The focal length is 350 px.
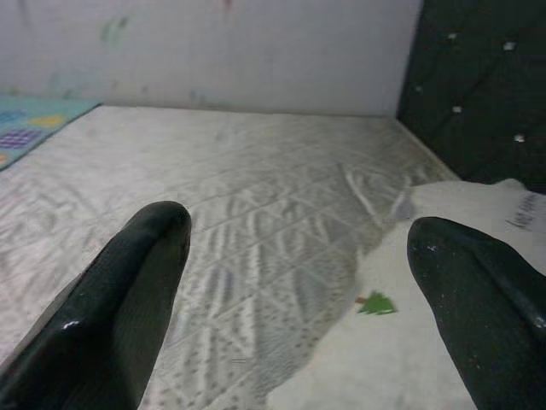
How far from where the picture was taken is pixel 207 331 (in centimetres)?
50.3

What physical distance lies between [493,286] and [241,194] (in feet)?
2.58

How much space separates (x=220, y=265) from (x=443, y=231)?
1.858 feet

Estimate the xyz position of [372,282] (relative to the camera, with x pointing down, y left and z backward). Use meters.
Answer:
(0.103, -0.126, -0.457)

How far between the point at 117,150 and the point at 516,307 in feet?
3.60

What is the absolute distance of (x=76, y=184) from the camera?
0.84 metres

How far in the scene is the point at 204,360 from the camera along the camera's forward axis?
18.36 inches

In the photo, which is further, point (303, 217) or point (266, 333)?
point (303, 217)

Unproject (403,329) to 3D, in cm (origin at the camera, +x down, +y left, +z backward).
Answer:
(13.4, -13.5, -37.1)

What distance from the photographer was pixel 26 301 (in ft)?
1.75

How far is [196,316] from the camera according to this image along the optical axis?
0.53m

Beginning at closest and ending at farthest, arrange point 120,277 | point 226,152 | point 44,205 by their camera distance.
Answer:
point 120,277
point 44,205
point 226,152

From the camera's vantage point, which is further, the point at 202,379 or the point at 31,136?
the point at 31,136

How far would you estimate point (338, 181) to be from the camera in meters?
0.93

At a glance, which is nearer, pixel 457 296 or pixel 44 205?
pixel 457 296

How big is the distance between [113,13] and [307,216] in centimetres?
107.1

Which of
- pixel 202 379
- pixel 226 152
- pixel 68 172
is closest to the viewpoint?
pixel 202 379

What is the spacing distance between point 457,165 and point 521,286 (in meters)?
1.05

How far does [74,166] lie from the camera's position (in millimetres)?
915

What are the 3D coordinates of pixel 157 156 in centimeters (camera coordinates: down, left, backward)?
(-13.6, 34.3, -99.8)

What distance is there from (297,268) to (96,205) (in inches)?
18.55

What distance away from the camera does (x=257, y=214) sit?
2.536ft

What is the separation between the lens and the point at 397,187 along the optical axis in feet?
3.03
